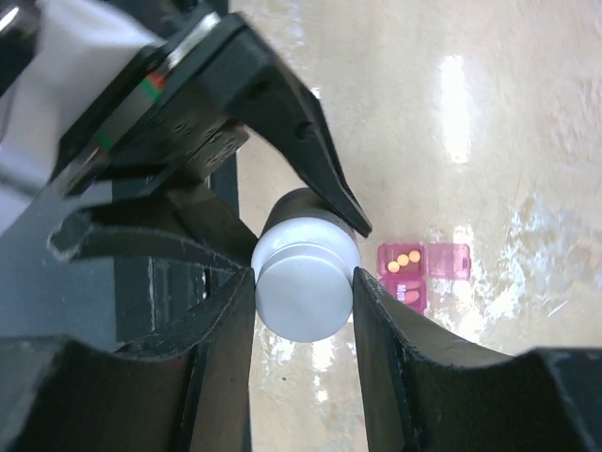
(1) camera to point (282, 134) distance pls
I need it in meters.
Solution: 0.135 meters.
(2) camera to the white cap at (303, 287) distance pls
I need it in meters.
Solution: 0.143 meters.
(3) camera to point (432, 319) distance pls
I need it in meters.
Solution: 0.323 meters.
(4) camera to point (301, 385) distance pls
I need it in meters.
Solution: 0.354 meters.
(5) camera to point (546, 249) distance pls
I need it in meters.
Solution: 0.300 meters.
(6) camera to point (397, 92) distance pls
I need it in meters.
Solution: 0.335 meters.
